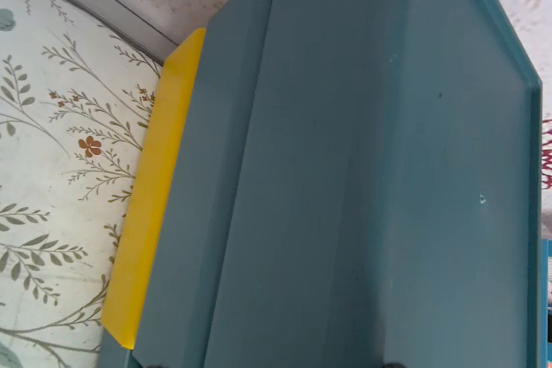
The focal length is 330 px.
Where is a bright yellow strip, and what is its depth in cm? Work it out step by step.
Pixel: (121, 317)
Opposite edges: (115, 338), (188, 37)
Apparent span = √((188 − 115)² + (338 − 37)²) = 310 px
Real span ≈ 19.2 cm
Depth = focal length × real span ÷ apparent span = 330 × 19.2 ÷ 310 = 20.4 cm
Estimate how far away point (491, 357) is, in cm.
16.3
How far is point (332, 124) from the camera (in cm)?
11.3
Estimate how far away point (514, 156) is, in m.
0.198
